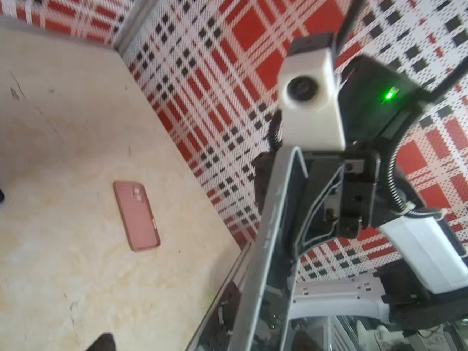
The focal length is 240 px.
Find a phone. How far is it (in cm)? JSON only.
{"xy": [131, 195], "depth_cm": 54.1}
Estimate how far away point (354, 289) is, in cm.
43.0
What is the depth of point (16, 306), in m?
0.317
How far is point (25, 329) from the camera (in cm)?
31.3
